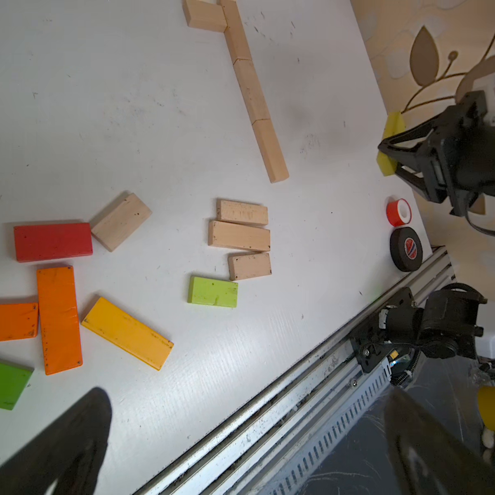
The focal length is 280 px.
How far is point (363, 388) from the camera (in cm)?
44.9
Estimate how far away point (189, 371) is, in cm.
31.6
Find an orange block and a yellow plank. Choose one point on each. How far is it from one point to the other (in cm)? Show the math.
Orange block: pixel (60, 335), depth ≈ 25.0 cm
Yellow plank: pixel (107, 320), depth ≈ 27.0 cm
Difference across the image ≈ 3.3 cm
Depth difference = 27.0 - 25.0 = 2.0 cm
Straight-line distance = √(difference across the image² + depth difference²) = √(3.3² + 2.0²) = 3.9 cm
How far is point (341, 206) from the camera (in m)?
0.499
